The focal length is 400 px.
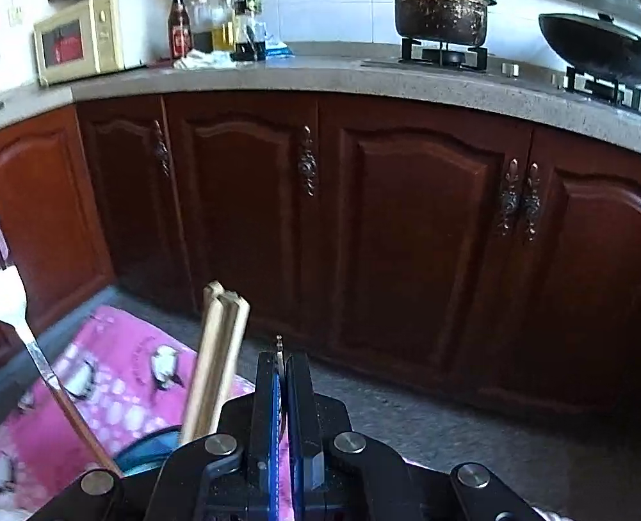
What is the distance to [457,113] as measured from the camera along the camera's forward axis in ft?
2.054

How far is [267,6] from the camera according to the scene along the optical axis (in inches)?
45.89

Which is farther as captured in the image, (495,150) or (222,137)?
(222,137)

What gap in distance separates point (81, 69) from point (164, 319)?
95.3 cm

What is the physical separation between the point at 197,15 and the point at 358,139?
75.1cm

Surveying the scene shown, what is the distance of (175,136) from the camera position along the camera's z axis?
88.9cm

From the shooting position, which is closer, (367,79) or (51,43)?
(367,79)

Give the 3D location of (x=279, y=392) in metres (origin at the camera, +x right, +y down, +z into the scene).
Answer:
(-0.010, 0.035, 0.100)

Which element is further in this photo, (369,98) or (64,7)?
(64,7)

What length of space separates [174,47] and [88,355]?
1038mm

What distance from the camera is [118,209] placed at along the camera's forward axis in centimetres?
111.9

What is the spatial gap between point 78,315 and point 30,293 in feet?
0.762

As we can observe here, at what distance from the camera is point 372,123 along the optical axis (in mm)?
698

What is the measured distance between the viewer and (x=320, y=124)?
739 mm

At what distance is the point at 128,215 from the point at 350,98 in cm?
79.1

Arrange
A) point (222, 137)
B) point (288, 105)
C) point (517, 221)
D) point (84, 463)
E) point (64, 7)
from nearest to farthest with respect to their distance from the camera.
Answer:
point (84, 463) → point (517, 221) → point (288, 105) → point (222, 137) → point (64, 7)

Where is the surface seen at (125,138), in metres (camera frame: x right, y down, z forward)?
(-0.530, -0.341, 0.956)

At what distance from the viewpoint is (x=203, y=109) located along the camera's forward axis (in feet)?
2.692

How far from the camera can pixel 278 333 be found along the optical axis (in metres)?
1.099

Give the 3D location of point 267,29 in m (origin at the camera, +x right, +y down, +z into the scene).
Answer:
(-0.165, -0.810, 1.207)

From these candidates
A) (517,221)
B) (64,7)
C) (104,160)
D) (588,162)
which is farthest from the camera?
(64,7)

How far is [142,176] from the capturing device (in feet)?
3.288

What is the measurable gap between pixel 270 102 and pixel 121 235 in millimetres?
745
